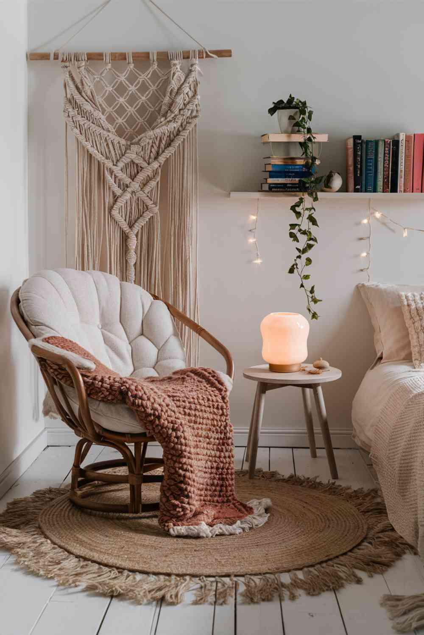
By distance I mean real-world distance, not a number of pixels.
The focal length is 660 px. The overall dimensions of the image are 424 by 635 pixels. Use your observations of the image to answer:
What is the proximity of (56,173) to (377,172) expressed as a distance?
155cm

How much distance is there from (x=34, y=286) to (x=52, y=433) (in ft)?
3.65

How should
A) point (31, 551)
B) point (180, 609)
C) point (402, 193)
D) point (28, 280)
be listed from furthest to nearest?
point (402, 193)
point (28, 280)
point (31, 551)
point (180, 609)

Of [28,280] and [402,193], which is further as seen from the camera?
[402,193]

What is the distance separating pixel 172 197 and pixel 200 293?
492 mm

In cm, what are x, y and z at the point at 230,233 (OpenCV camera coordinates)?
(9, -42, 328)

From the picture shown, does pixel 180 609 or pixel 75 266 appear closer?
pixel 180 609

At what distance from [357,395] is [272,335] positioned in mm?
527

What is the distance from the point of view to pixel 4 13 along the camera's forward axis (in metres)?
2.82

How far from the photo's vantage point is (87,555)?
2025 mm

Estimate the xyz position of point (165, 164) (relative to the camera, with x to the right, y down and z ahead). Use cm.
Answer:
(-22, -74, 321)

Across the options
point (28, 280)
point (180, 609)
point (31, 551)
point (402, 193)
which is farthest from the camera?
point (402, 193)

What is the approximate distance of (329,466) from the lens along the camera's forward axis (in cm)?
287

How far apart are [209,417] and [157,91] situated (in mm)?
1701

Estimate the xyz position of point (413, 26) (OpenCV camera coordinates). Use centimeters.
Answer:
(97, -140, 318)

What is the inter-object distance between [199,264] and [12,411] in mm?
1137

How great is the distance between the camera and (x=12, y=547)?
210 cm

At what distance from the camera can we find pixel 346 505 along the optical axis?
2475mm

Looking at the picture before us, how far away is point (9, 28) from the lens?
2893 mm

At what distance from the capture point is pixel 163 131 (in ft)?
10.1

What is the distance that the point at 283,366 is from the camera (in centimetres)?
288

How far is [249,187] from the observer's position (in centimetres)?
324

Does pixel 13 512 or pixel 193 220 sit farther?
pixel 193 220
